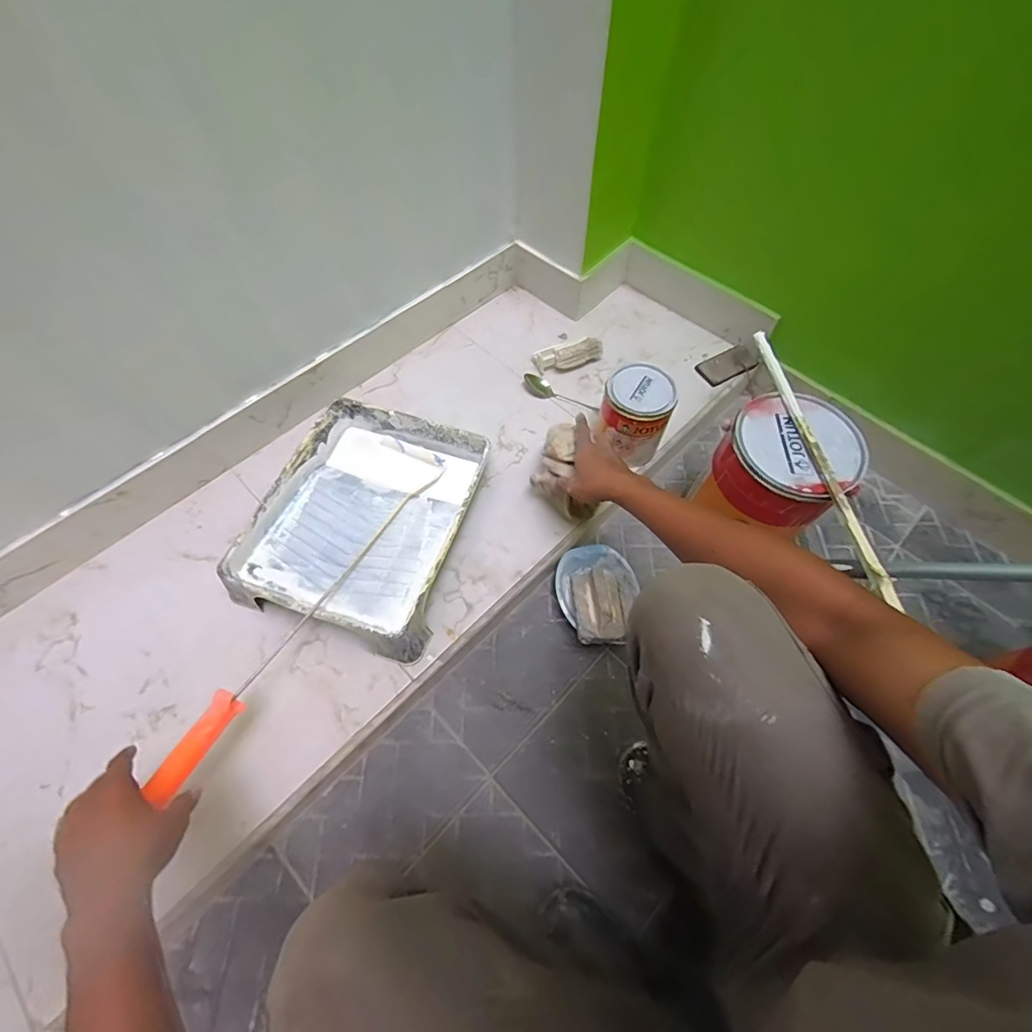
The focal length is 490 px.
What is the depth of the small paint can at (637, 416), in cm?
79.6
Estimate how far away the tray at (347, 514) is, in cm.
75.0
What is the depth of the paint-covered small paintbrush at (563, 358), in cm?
92.4
